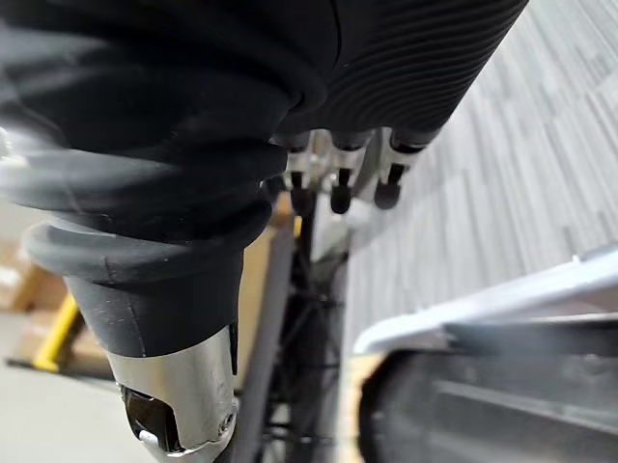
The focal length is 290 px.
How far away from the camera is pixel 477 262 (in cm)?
85.2

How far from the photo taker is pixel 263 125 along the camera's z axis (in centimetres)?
6.3

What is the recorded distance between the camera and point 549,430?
0.17 m

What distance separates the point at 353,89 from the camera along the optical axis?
0.249ft

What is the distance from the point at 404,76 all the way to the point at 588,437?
216mm

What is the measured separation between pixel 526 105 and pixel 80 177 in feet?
3.64

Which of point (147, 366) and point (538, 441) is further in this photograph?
point (538, 441)

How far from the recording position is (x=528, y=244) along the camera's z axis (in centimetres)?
73.1

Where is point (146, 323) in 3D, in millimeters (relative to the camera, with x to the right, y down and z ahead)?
(-34, 17, 62)

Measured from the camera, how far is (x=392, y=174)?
0.460 feet

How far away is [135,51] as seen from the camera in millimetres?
41

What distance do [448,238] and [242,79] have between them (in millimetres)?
1051

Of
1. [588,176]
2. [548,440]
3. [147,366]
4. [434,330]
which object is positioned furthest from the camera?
[588,176]

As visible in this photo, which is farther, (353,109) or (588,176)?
(588,176)

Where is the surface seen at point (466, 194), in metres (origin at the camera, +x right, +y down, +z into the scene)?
(0.536, -0.159, 0.956)

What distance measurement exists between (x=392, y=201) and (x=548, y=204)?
0.79 m

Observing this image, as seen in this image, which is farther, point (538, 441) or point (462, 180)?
point (462, 180)

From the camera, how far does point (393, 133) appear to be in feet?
0.34

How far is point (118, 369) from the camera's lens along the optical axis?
2.66 inches

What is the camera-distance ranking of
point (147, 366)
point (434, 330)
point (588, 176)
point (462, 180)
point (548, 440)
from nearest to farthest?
point (147, 366)
point (548, 440)
point (434, 330)
point (588, 176)
point (462, 180)

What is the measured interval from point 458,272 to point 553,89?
553 mm

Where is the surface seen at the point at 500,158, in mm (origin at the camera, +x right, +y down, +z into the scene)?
(591, -253, 874)
